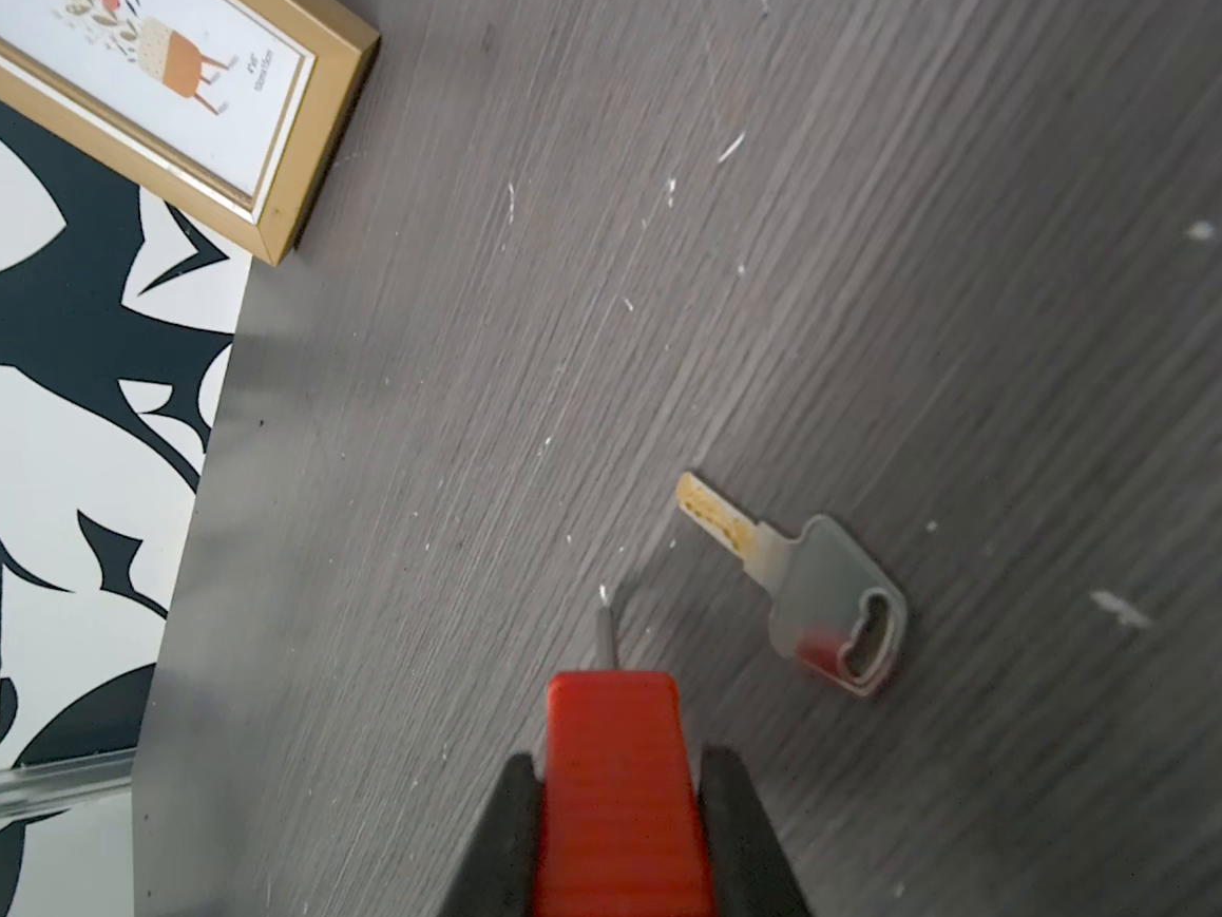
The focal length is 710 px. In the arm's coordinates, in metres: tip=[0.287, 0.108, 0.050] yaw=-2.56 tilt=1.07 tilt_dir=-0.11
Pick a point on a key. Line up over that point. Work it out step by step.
Key: pixel (838, 605)
Going straight down, the gripper lands at: (810, 725)
Error right in the picture ≈ 0.007 m
Error up in the picture ≈ 0.019 m
Picture right, in the arm's axes = (cos(yaw), sin(yaw)) = (cos(-2.56), sin(-2.56)) = (-0.836, -0.549)
Picture up, in the arm's axes = (-sin(yaw), cos(yaw)) = (0.549, -0.836)
Move = error right × picture right + error up × picture up = 0.007 × (-0.836, -0.549) + 0.019 × (0.549, -0.836) = (0.005, -0.020) m
Target = tip + move = (0.287, 0.108) + (0.005, -0.020) = (0.292, 0.088) m
Length of the move = √(0.005² + (-0.020)²) = 0.021 m
Lined up before the move (within 0.02 m)? 0.021 ≥ 0.02, so no
